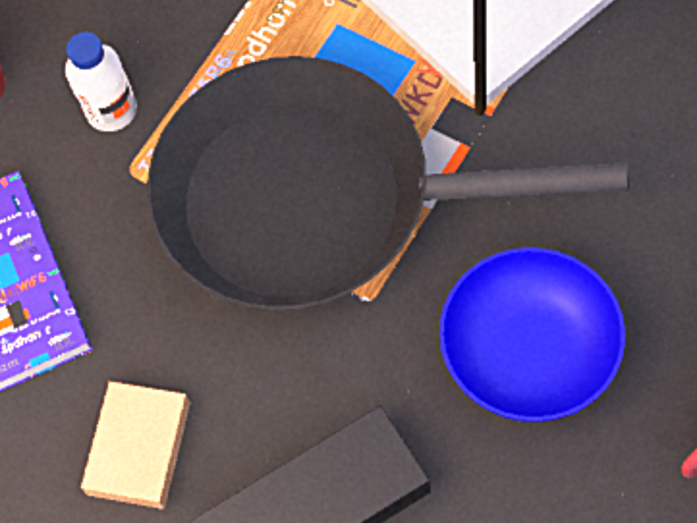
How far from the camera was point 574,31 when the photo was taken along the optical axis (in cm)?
141.6

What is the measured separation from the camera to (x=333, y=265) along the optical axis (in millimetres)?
1343

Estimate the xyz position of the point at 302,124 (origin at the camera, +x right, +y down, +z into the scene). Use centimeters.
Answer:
(-4.2, -12.3, 139.8)

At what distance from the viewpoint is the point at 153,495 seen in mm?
1256

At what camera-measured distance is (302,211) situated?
53.73 inches

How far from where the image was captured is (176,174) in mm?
1371

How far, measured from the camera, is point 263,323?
52.43 inches

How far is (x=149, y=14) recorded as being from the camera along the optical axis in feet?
4.795

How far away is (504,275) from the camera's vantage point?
1.310 m
